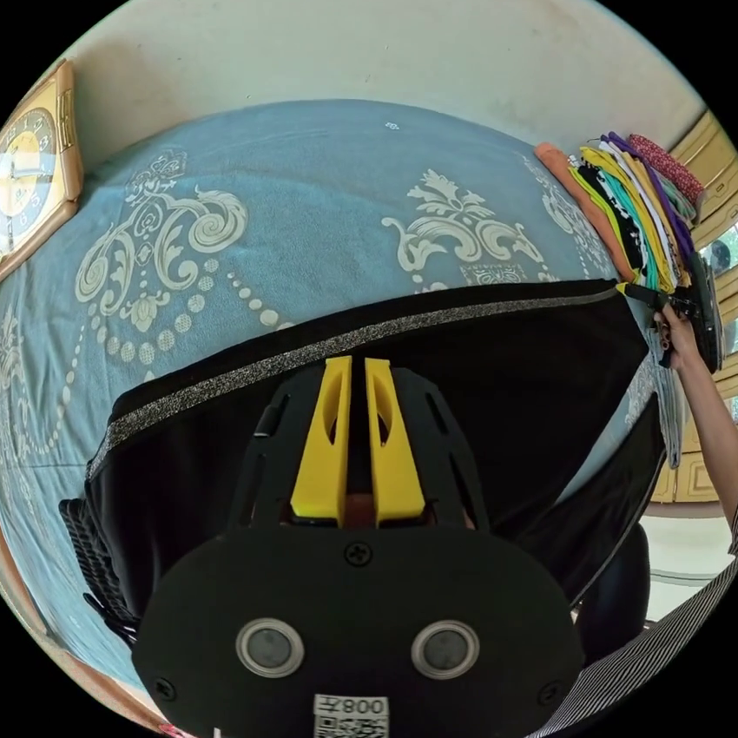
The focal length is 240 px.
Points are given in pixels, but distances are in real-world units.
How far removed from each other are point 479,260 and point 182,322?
32.5 cm

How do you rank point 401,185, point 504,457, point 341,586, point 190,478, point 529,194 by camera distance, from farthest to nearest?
1. point 529,194
2. point 401,185
3. point 504,457
4. point 190,478
5. point 341,586

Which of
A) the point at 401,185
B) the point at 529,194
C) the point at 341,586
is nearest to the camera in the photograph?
the point at 341,586

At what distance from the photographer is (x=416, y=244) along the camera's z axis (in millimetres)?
246

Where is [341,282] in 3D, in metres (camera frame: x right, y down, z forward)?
(-0.025, -0.080, 0.218)

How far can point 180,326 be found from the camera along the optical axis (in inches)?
7.01

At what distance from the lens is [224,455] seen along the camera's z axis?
153 millimetres

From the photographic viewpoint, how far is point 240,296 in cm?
19.5

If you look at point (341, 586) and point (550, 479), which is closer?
point (341, 586)

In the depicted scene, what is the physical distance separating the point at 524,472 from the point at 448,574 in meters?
0.226

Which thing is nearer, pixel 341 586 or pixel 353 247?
pixel 341 586

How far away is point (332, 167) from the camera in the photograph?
9.72 inches

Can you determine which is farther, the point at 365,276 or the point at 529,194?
the point at 529,194

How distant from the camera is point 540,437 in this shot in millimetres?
221

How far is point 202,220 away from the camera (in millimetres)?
200

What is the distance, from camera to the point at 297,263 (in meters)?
0.212

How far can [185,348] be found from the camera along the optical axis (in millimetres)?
176

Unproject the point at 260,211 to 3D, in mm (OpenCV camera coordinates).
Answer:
(-114, -170, 215)

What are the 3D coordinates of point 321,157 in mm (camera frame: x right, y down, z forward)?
(-59, -279, 247)

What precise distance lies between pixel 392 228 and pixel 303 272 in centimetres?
11.3

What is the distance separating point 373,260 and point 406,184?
0.478ft

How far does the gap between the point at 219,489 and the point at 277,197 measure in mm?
291

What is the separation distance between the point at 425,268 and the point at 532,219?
28.4cm
